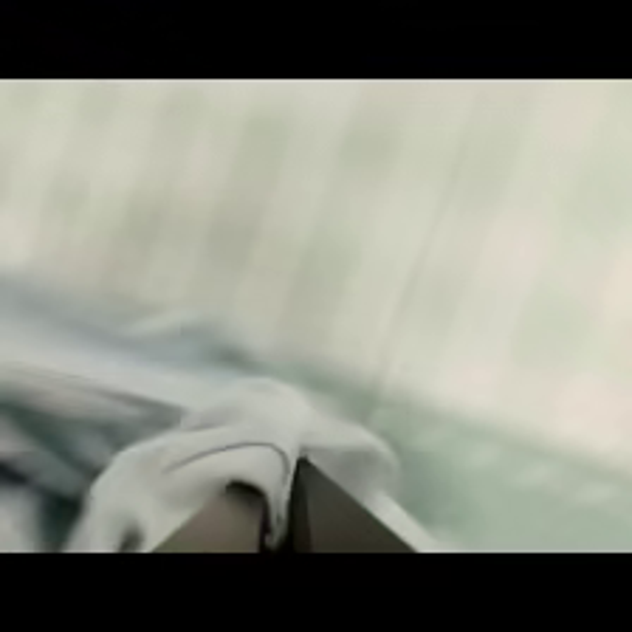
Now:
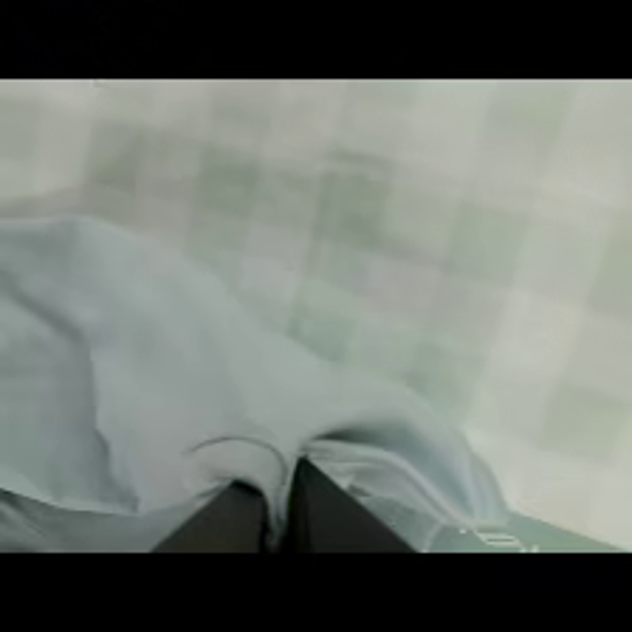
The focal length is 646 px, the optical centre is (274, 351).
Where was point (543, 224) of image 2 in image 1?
out of view
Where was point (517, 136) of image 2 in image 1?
out of view
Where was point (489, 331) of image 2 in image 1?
[591, 288]
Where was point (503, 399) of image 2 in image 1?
[607, 349]
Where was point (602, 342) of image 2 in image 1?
out of view
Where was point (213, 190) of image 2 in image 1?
[343, 174]
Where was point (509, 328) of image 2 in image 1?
[609, 284]
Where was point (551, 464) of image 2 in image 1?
out of view
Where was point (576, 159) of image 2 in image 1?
out of view
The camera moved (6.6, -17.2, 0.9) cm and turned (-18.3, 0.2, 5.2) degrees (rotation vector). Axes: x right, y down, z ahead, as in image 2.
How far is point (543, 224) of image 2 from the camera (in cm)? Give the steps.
Same point in image 1: out of view, so can't triangulate
Estimated depth ≈ 34.5 cm
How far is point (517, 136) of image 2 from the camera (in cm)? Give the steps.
Same point in image 1: out of view, so can't triangulate
Estimated depth ≈ 34.0 cm
